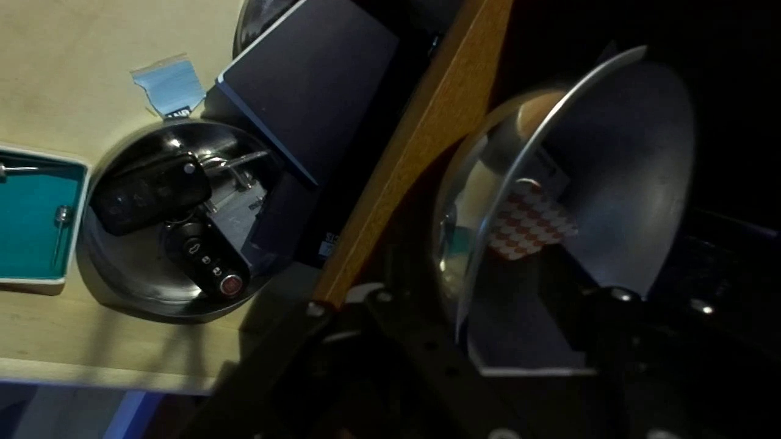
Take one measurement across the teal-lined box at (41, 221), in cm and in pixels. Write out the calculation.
True size ≈ 7.2 cm
Opposite edges: (39, 285), (44, 154)
Size in the image = sqrt((44 - 39)^2 + (285 - 154)^2) = 131 px
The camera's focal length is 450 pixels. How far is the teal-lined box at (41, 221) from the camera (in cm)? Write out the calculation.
Depth = focal length * true size / size in the image = 450 * 7.2 / 131 = 24.7 cm
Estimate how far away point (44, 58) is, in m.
0.225
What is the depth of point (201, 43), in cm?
26.9
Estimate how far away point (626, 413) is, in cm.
7.3
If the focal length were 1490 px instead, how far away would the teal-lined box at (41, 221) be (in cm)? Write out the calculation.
Depth = focal length * true size / size in the image = 1490 * 7.2 / 131 = 81.9 cm
